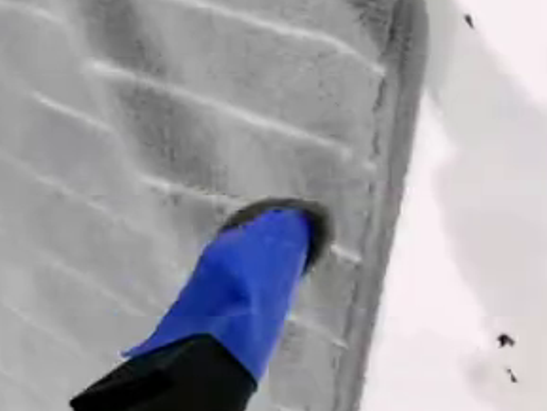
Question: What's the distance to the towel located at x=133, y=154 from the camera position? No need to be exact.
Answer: Approx. 24 centimeters

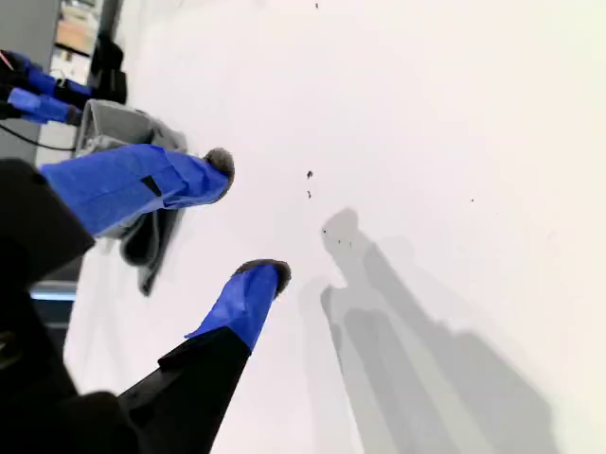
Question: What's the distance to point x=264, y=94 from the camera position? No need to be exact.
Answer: Approx. 21 centimeters

